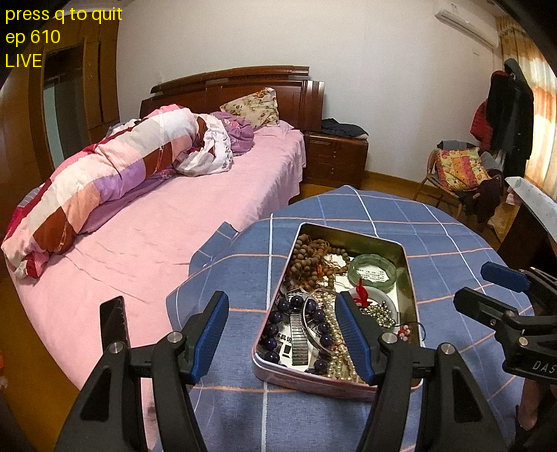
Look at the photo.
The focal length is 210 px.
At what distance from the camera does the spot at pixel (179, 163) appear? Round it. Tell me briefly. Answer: Estimated at 86 centimeters.
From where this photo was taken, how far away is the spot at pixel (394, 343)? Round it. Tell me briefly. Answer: Approximately 7 centimeters.
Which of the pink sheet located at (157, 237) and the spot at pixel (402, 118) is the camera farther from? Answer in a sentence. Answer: It's the spot at pixel (402, 118).
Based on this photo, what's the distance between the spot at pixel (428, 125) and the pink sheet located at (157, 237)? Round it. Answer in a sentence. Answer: It comes to 237 centimeters.
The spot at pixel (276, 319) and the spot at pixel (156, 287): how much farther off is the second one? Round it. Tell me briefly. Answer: Just about 22 centimeters.
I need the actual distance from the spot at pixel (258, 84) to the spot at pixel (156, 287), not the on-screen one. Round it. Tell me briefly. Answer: About 184 centimeters, straight-line.
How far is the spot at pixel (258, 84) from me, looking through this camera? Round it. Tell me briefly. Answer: Somewhere near 151 centimeters.
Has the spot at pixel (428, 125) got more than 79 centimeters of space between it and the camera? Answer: yes
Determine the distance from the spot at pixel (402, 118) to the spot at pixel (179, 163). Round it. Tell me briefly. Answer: ~197 centimeters
